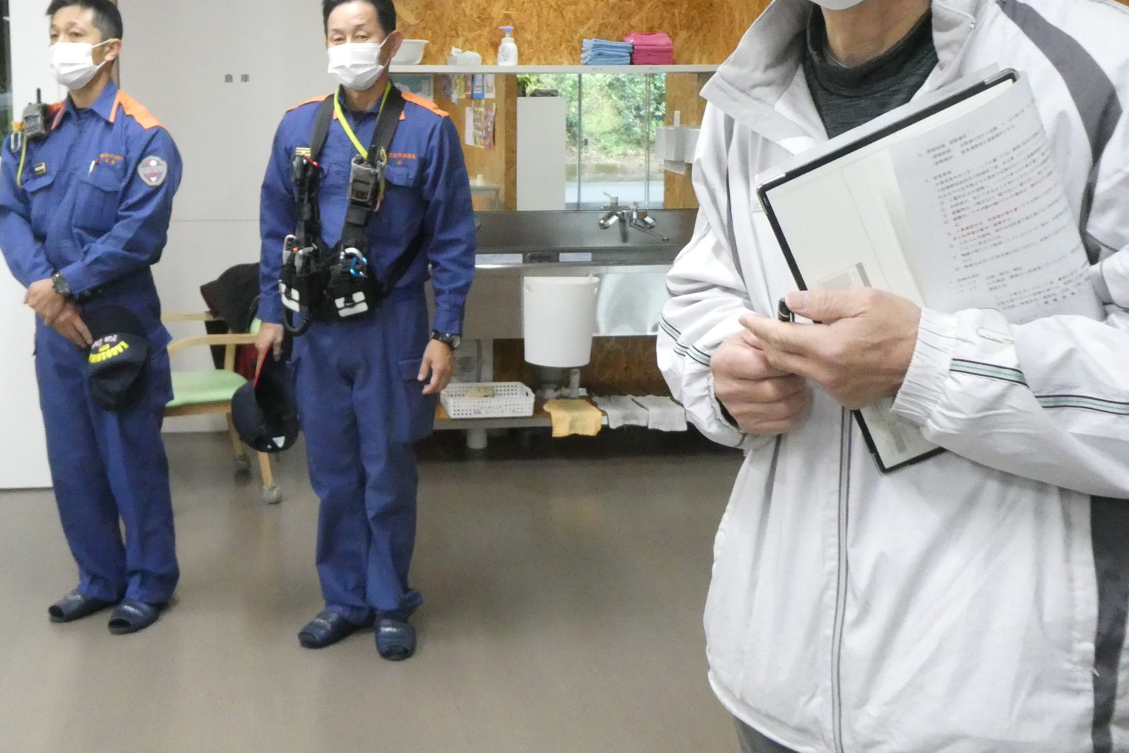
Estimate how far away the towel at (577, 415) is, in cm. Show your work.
Opposite edges: (548, 417), (603, 415)
Real span ≈ 23.9 cm
Apparent span = √((603 - 548)² + (417 - 415)²) = 55 px
Focal length ≈ 1240 px
Depth = focal length × real span / apparent span = 1240 × 23.9 / 55 = 538.8 cm
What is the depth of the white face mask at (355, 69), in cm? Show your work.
Opposite edges: (327, 66), (384, 66)
Real span ≈ 14.3 cm
Apparent span = 384 - 327 = 57 px
Depth = focal length × real span / apparent span = 1240 × 14.3 / 57 = 311.1 cm
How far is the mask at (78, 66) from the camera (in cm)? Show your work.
Opposite edges: (50, 66), (100, 66)
Real span ≈ 13.4 cm
Apparent span = 100 - 50 = 50 px
Depth = focal length × real span / apparent span = 1240 × 13.4 / 50 = 332.3 cm
